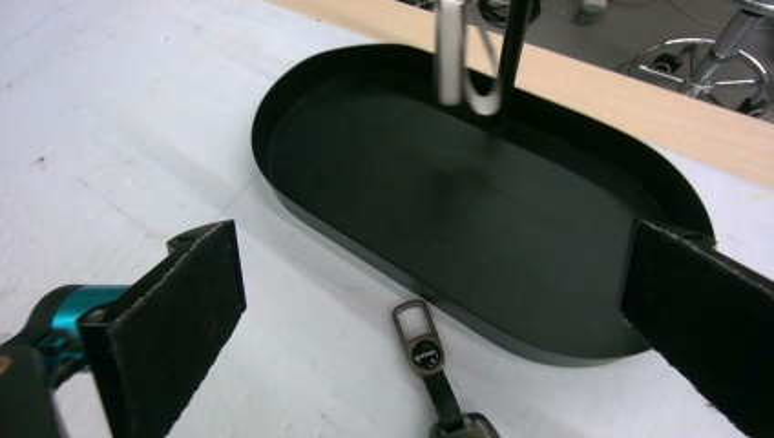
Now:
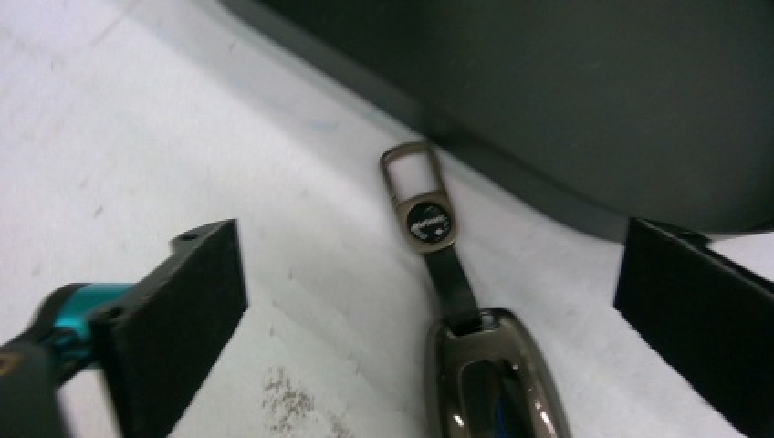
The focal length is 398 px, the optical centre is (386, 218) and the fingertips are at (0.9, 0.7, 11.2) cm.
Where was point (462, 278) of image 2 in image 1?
[450, 393]
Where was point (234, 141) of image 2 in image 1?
[294, 299]
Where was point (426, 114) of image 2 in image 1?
[418, 283]
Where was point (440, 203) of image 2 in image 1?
[433, 341]
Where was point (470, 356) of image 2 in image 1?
out of view
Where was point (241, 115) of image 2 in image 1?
[298, 281]
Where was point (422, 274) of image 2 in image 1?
[423, 390]
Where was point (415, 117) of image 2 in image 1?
[412, 285]
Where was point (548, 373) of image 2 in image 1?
out of view
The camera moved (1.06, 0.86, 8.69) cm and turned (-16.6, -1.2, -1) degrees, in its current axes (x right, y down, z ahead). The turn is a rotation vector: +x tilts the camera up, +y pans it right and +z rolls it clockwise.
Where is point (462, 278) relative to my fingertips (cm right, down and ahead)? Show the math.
Same point in image 1: (450, 393)
Lens distortion: small, but the point shifts too little to triangulate reliably
Depth by eye: about 13.3 cm
Right of the camera = (x - centre x) * depth / focal length = (462 - 386) * 13.3 / 398 = 2.5 cm
Down from the camera = (y - centre y) * depth / focal length = (278 - 218) * 13.3 / 398 = 2.0 cm
Offset = (right, down, depth) - fingertips = (2.5, 2.0, 13.3) - (0.9, 0.7, 11.2) = (1.6, 1.3, 2.1) cm
Would closing now pinch that exact spot? no
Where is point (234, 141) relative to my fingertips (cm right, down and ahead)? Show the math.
Same point in image 1: (294, 299)
Lens distortion: small
Without the rotation = (294, 299) rotated by (16.6, 1.2, 1) degrees = (304, 181)
Parallax in x = 304 - 234 = 70 px
Pixels from centre = 304 - 386 = -82 px
Depth = (focal length * move right - pixels from centre * move ahead) / parallax = (398 * 1.06 - (-82) * 8.69) / 70 = (421.88 - (-712.58)) / 70 = 1134.46 / 70 = 16.2 cm
Right of the camera = (x - centre x) * depth / focal length = (234 - 386) * 16.2 / 398 = -6.2 cm
Down from the camera = (y - centre y) * depth / focal length = (141 - 218) * 16.2 / 398 = -3.1 cm
Offset = (right, down, depth) - fingertips = (-6.2, -3.1, 16.2) - (0.9, 0.7, 11.2) = (-7.1, -3.8, 5.0) cm
Would closing now pinch that exact spot? no
